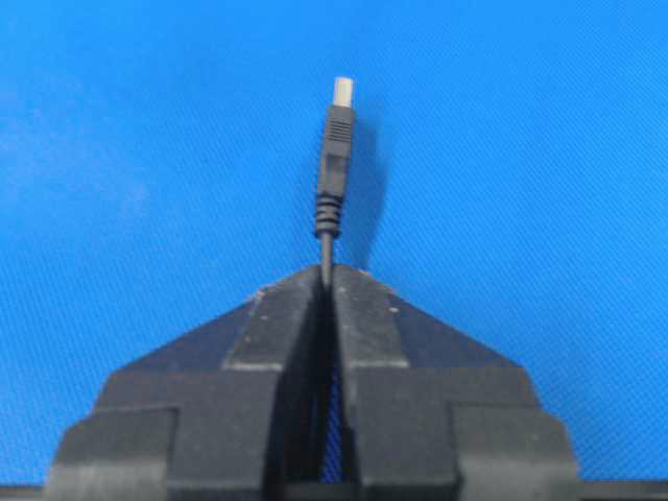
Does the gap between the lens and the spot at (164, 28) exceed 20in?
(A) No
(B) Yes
A

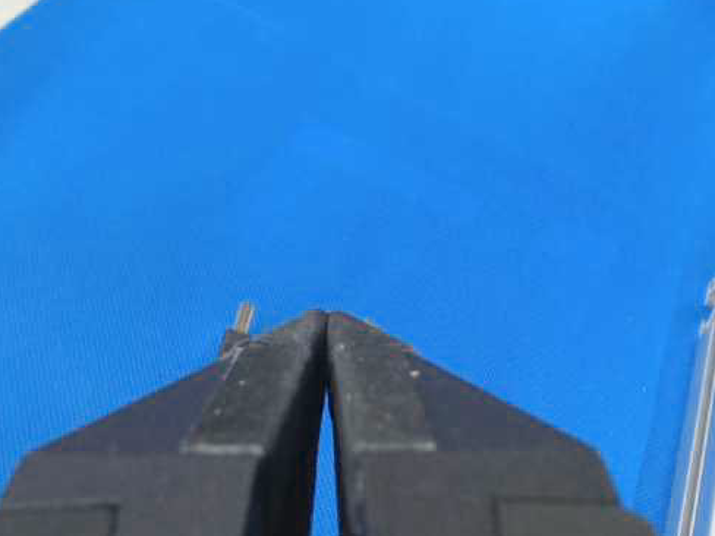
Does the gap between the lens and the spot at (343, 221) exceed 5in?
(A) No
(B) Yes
B

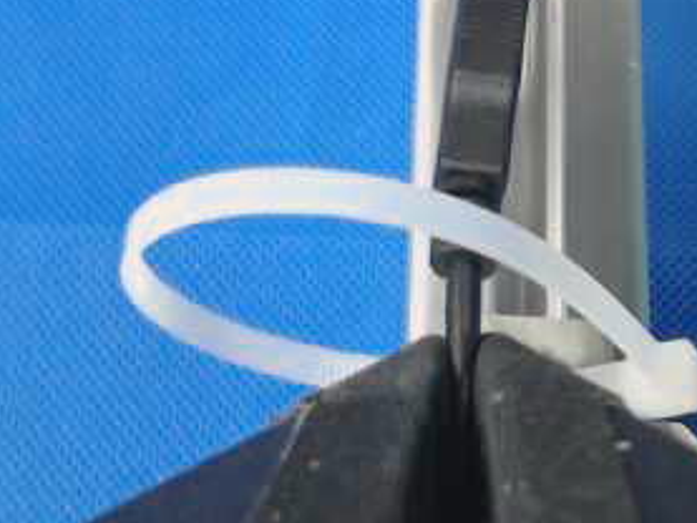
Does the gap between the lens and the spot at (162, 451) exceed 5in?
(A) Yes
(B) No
A

